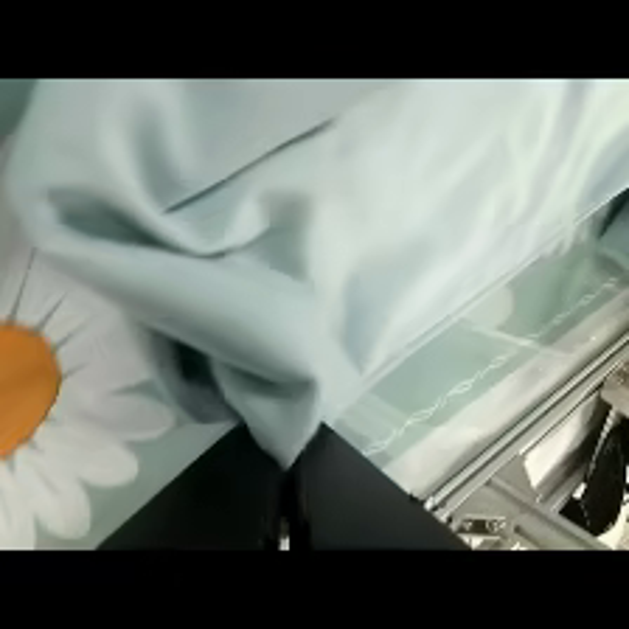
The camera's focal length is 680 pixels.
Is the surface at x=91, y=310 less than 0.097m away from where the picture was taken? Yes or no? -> no
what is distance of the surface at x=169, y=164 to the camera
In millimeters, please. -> 162mm
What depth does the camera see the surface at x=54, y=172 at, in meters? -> 0.143m
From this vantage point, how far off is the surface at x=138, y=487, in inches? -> 8.6in
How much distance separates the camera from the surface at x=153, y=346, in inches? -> 7.6in
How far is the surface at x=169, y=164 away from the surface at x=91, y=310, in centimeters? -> 4.3cm
